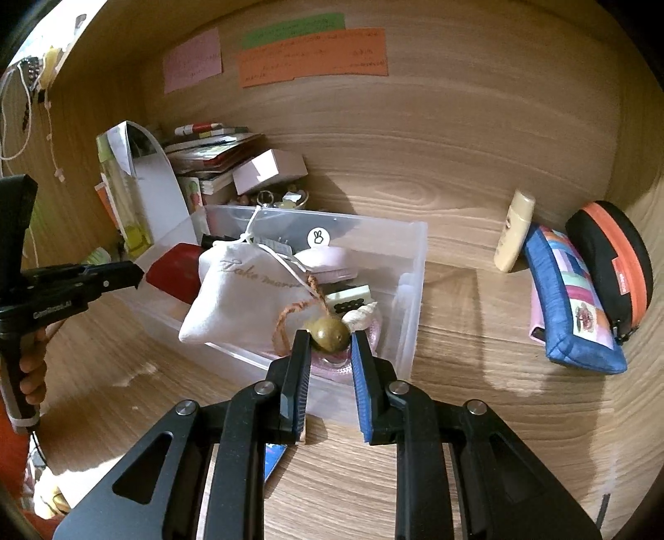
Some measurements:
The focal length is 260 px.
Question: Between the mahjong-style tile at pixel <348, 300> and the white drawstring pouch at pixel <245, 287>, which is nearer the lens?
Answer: the white drawstring pouch

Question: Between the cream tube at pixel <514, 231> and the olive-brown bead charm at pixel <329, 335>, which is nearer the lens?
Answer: the olive-brown bead charm

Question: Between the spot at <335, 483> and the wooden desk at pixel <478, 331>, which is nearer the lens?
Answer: the spot at <335, 483>

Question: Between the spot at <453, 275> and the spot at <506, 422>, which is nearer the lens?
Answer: the spot at <506, 422>

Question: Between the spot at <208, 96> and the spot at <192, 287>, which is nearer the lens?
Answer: the spot at <192, 287>

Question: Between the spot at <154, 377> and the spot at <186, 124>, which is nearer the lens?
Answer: the spot at <154, 377>

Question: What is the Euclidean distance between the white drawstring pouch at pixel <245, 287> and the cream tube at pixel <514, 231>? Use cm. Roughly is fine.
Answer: Around 28cm, point to point.

